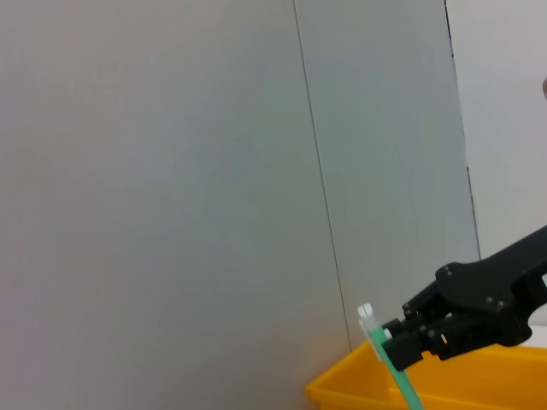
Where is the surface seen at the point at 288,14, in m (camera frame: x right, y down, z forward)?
(0.020, -0.183, 0.495)

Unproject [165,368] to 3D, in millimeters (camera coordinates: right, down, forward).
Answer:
(-71, 113, 365)

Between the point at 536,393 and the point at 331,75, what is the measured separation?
35.7 cm

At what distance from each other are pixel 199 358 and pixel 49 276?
0.133 meters

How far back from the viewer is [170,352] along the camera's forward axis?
36.9 centimetres

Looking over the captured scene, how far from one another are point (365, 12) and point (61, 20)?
0.386m

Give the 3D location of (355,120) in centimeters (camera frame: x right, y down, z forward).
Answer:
(9.8, -9.6, 57.7)

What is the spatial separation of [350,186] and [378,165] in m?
0.068

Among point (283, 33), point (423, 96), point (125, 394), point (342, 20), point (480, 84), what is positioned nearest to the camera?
point (125, 394)

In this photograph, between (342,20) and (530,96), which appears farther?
(530,96)

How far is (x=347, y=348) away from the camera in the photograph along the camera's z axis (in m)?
0.538

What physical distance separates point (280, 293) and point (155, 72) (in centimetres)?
21.5

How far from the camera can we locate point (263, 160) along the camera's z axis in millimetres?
456

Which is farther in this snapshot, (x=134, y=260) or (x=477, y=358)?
(x=477, y=358)

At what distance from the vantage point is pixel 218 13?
0.424m

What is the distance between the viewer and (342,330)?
53.2 cm

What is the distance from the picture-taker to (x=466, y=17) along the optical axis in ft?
2.526

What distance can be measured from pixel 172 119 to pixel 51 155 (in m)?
0.097

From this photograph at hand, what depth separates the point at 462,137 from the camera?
2.653 feet

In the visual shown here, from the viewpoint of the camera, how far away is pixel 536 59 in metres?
0.736

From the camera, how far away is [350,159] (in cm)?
56.5

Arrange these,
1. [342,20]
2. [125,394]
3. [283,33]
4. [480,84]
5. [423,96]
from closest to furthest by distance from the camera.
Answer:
1. [125,394]
2. [283,33]
3. [342,20]
4. [423,96]
5. [480,84]

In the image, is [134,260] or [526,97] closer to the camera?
[134,260]
